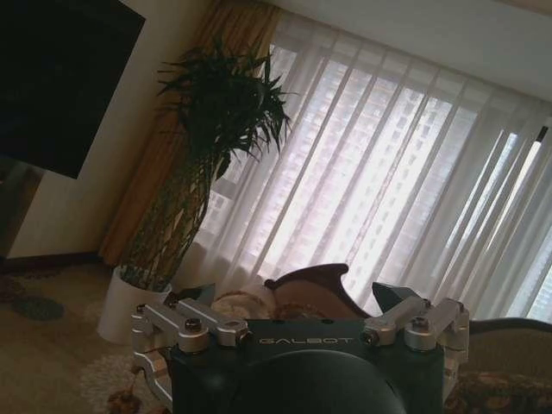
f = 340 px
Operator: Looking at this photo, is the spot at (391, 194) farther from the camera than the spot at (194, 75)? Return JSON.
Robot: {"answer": true}
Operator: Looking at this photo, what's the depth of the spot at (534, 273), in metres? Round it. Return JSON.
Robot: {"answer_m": 2.2}
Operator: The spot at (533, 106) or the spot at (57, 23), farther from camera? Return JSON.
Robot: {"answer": "spot at (533, 106)"}
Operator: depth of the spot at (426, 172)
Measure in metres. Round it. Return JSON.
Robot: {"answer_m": 2.3}
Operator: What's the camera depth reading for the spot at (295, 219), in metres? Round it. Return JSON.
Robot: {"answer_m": 2.5}
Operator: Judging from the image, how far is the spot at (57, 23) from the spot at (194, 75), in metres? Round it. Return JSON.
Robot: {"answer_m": 0.6}
